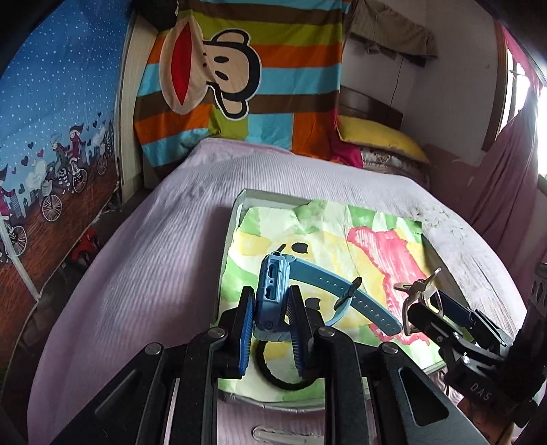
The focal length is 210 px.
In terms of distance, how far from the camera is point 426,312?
4.84 inches

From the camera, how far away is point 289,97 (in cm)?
114.6

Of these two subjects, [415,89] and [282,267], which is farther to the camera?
[415,89]

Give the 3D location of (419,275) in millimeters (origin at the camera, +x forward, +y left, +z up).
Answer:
(281, -248, -61)

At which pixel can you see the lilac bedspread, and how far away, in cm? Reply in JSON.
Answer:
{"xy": [137, 274], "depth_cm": 16.9}

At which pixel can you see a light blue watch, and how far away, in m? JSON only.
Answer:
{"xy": [274, 291], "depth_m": 0.122}

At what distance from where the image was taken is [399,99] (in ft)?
4.065

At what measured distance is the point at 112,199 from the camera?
1.000m

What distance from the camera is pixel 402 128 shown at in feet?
4.502

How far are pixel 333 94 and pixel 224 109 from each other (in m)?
0.690

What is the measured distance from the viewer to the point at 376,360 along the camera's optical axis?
0.062 meters

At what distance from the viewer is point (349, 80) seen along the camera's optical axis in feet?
3.906

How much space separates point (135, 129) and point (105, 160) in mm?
364

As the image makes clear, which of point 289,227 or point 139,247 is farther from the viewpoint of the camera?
point 289,227

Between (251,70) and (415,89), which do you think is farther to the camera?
(415,89)

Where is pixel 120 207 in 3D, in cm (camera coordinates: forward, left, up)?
(105.6, 93.0, 19.0)

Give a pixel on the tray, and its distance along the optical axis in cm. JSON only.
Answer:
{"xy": [239, 209], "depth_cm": 26.5}

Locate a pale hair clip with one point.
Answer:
(287, 438)

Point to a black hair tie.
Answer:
(284, 380)

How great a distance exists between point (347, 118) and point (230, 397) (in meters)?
1.439

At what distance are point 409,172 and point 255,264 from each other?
1.316 meters

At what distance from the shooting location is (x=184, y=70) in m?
0.837
